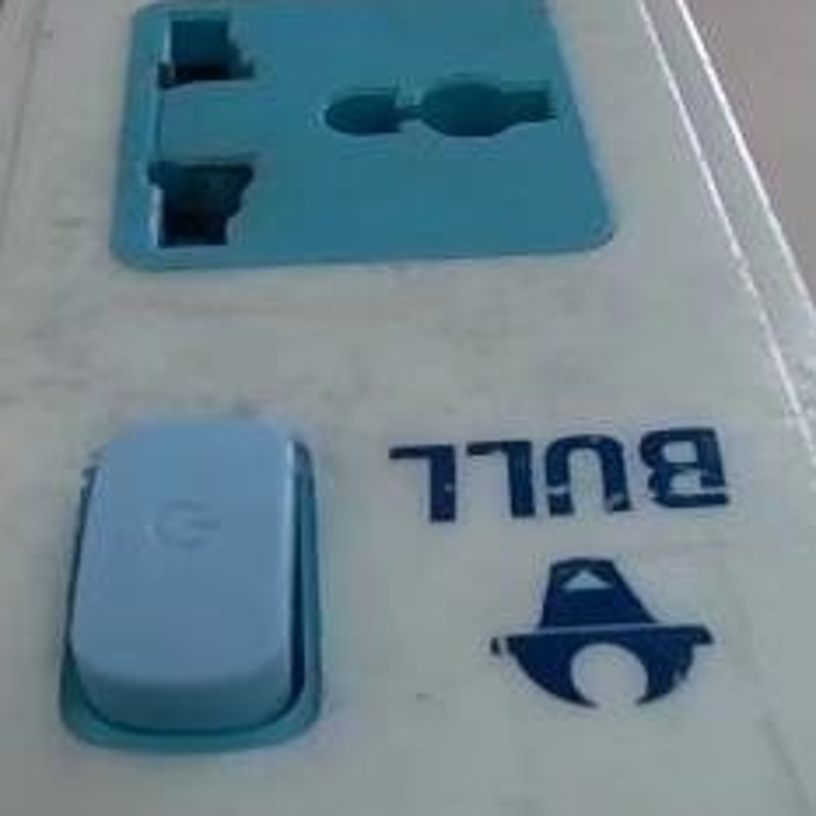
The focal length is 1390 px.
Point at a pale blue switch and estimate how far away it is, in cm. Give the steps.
Pixel: (187, 579)
Edge pixels: (75, 576), (295, 576)
Span in pixels = 295 - 75 = 220 px
True span ≈ 1.1 cm
Depth = focal length · true span / span in pixels = 1390 · 1.1 / 220 = 7.0 cm
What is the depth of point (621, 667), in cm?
6.6
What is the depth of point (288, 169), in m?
0.094
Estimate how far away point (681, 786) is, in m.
0.061
